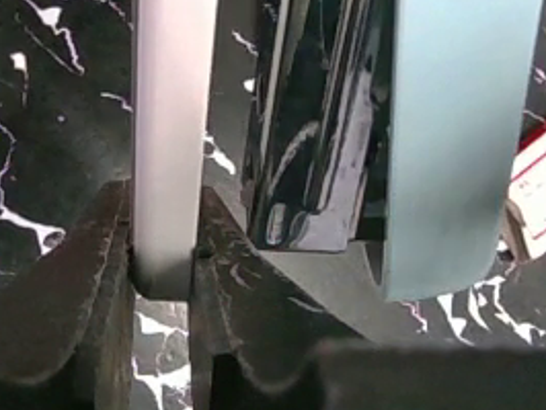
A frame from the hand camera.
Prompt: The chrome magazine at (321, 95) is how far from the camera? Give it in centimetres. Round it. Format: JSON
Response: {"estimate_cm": 11}

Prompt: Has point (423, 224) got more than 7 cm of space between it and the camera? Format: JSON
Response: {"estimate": true}

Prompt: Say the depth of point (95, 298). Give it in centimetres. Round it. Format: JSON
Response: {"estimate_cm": 9}

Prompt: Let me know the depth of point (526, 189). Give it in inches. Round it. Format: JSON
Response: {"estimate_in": 14}

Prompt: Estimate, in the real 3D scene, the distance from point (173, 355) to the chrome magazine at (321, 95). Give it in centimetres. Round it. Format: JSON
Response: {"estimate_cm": 21}

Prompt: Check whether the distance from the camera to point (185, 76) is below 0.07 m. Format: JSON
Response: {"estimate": false}

